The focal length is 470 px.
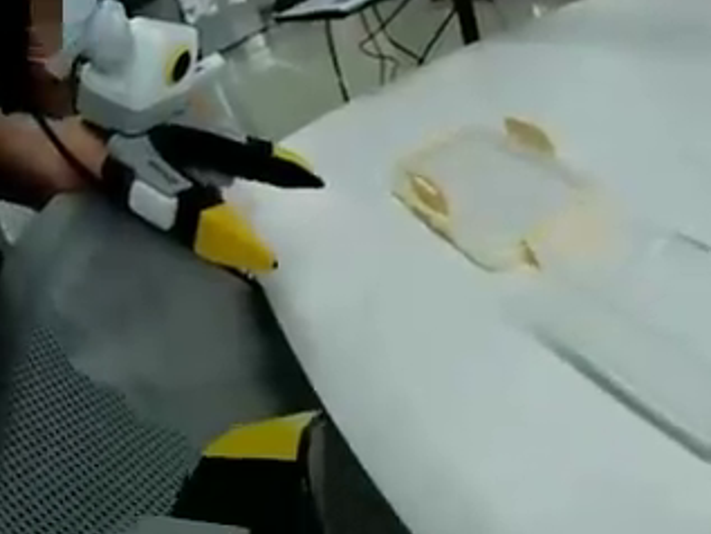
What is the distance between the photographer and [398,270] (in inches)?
13.00

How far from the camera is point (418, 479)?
21.0cm

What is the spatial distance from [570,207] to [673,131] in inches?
5.22

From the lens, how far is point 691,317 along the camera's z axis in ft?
0.65

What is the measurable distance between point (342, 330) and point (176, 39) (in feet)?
0.72

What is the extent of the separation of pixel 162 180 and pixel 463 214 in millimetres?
214

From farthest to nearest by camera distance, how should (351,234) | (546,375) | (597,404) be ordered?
(351,234), (546,375), (597,404)

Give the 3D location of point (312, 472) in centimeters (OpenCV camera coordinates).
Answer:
(-1.2, 4.5, 9.9)

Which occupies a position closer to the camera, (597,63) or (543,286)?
(543,286)

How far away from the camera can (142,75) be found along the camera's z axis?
26.3 cm

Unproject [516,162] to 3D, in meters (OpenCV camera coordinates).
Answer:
(0.132, -0.087, 0.370)

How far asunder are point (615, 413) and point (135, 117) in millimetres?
312

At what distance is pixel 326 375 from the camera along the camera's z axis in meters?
0.29

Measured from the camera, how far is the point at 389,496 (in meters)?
0.21

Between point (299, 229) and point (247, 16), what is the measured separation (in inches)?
214.10

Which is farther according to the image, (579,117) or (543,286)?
(579,117)

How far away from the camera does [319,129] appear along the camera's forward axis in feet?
2.05

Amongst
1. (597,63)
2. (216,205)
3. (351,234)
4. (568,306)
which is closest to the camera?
(568,306)

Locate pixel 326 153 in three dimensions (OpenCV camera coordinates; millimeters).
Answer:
(-37, -130, 548)

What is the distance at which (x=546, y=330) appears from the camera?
23.8 centimetres

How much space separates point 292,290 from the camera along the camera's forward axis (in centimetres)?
36.6

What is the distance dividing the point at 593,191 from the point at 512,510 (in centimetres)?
23.0
